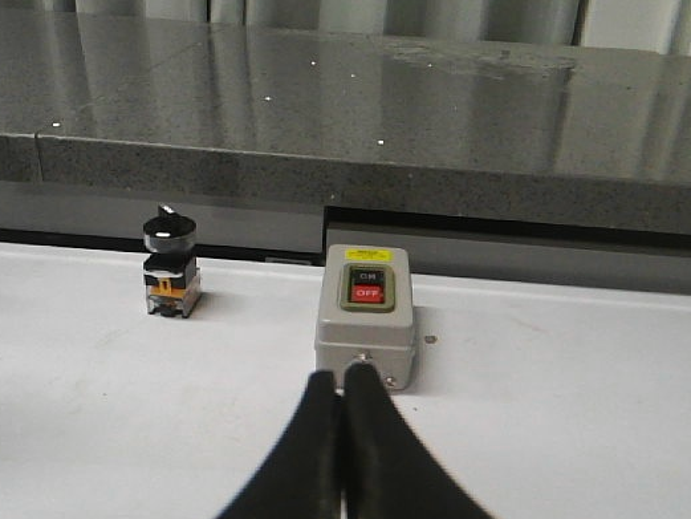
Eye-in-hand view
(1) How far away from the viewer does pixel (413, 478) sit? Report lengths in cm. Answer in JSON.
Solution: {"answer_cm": 7.8}
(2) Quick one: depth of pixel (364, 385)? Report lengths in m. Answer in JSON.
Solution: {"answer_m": 0.104}
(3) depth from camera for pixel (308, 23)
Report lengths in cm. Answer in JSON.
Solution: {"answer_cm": 109.4}
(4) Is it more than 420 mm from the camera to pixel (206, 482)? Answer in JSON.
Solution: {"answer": false}
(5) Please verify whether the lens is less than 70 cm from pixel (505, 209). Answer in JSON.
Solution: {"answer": true}
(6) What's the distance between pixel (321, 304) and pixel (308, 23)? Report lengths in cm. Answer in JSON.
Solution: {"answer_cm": 82.2}
